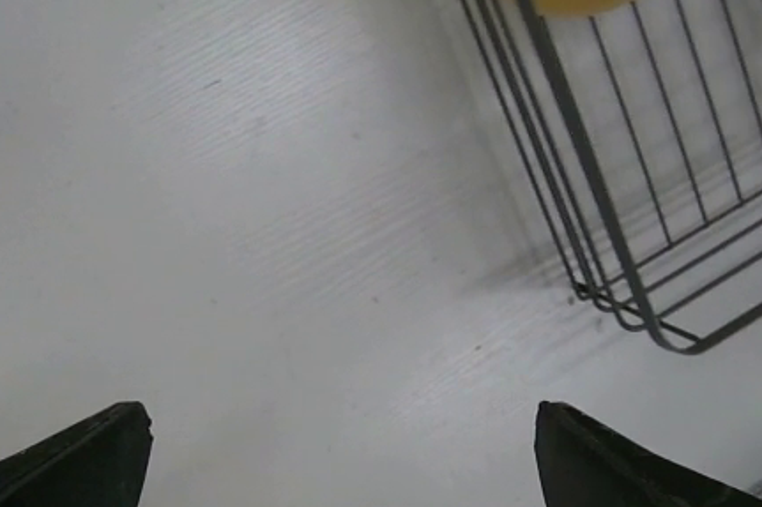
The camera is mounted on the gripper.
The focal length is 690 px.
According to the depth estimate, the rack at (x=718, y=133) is 0.451 metres from the camera.
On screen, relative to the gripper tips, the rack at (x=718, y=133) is higher.
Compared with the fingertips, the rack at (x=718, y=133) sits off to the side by 0.240 metres right.
